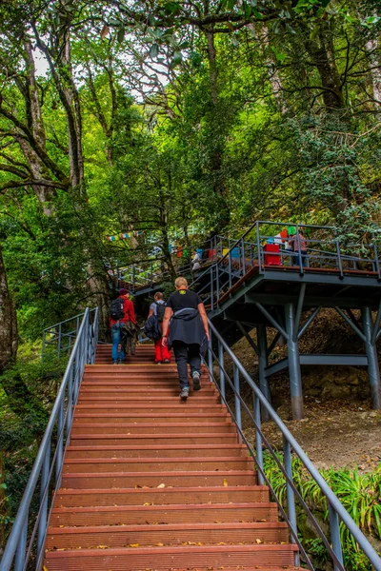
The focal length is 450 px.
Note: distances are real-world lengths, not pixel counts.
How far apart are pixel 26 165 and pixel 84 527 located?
1634 cm

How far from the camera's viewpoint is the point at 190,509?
4.23 metres

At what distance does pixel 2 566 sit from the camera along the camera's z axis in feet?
7.37

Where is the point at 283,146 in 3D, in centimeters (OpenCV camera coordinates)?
(250, -375, 1200)

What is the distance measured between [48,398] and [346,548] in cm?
718

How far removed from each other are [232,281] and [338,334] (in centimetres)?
374

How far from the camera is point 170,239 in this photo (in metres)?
14.3

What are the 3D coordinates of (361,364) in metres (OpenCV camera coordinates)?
(4.01, 1.84, 10.46)

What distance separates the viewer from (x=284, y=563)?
3729 mm

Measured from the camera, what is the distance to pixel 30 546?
3.13 meters

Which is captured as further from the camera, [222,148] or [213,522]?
[222,148]

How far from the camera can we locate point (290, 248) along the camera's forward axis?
12578 mm

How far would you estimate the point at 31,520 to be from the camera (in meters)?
7.34

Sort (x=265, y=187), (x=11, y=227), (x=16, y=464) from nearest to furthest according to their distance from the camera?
1. (x=16, y=464)
2. (x=265, y=187)
3. (x=11, y=227)

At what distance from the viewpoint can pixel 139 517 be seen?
4.14m

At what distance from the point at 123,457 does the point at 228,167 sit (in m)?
9.65

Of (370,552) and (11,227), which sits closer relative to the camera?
(370,552)

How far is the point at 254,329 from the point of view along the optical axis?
1733cm

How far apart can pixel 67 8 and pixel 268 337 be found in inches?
472

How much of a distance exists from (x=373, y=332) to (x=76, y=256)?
8433 mm

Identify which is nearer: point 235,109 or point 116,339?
point 116,339

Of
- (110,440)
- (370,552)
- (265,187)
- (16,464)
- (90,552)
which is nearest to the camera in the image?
(370,552)

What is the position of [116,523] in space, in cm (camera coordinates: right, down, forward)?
(-67, 217, 406)
